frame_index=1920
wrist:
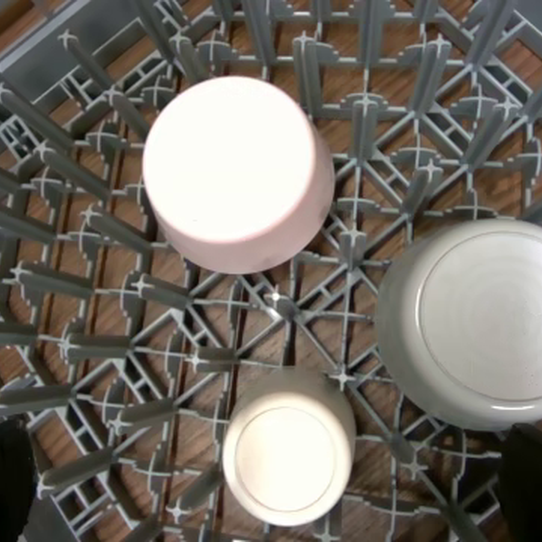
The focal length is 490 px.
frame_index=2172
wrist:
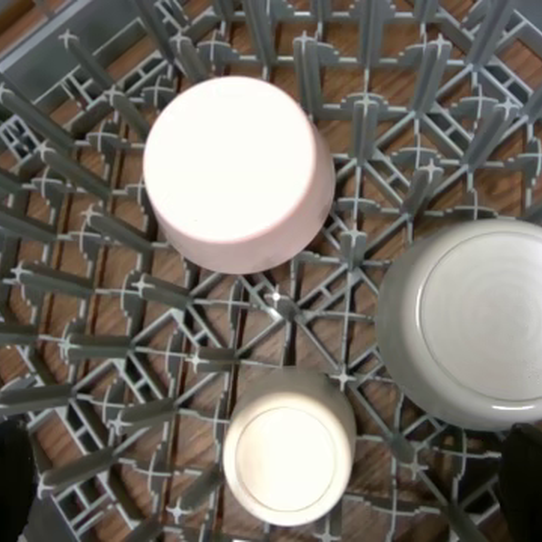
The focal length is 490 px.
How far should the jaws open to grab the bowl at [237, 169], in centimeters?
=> 9.9
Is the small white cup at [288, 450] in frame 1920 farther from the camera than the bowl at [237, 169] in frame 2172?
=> Nope.
